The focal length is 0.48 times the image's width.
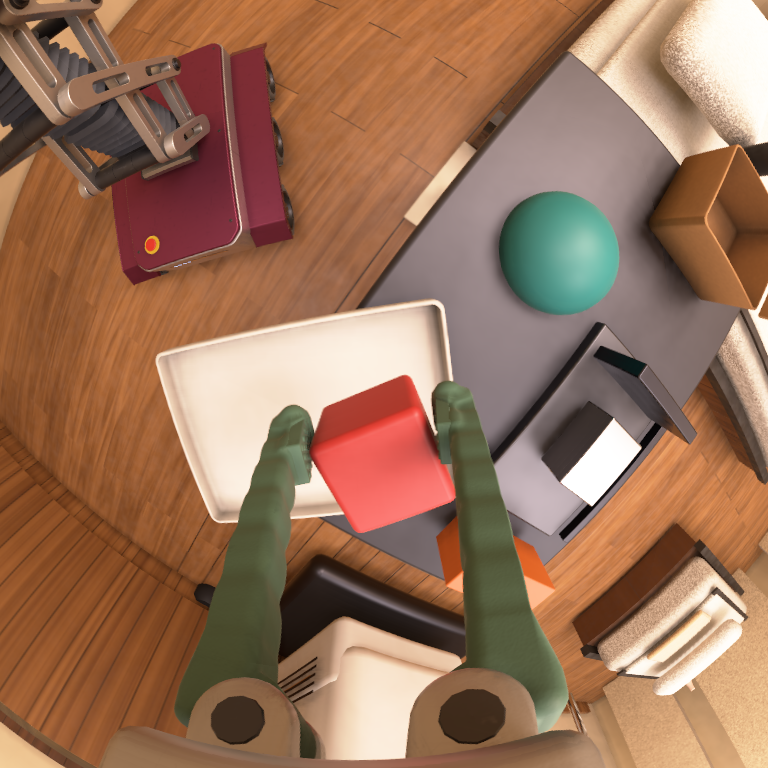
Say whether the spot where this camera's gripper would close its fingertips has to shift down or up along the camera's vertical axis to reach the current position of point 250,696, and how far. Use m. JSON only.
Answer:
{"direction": "down", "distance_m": 0.033}

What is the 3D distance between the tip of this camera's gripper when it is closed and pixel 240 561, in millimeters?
103

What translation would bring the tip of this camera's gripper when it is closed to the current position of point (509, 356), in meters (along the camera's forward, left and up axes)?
(0.172, -0.128, 0.043)

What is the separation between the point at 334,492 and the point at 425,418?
5.0 cm

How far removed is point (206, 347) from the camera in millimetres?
332

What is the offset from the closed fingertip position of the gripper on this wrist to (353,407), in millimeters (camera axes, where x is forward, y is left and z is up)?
(-4, 9, 6)

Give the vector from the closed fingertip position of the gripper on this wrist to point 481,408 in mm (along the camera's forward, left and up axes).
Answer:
(187, -103, -8)

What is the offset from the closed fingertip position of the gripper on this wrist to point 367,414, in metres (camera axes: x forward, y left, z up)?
(-0.019, 0.001, 0.004)

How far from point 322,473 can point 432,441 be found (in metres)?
0.047

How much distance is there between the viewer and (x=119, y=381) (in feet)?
3.765

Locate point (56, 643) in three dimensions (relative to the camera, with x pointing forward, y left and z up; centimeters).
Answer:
(71.8, 120.0, -95.1)

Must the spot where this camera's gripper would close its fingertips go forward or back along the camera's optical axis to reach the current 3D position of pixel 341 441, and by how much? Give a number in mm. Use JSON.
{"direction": "back", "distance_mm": 29}

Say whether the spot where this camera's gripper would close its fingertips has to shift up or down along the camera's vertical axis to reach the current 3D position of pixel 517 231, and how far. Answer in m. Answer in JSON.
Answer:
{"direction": "up", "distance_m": 0.146}

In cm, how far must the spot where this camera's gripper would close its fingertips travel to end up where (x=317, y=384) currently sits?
18.3

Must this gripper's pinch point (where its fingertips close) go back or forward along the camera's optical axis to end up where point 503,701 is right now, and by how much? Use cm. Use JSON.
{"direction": "back", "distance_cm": 13.6}

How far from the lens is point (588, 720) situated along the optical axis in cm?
188.4

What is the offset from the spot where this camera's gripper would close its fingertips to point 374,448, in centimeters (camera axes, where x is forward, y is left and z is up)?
(-2.8, -0.2, -0.9)

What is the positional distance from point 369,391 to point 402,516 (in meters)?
0.062

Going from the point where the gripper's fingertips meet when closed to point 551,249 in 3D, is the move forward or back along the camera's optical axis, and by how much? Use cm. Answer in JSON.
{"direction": "forward", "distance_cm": 9.1}

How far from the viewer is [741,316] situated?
2.249 feet
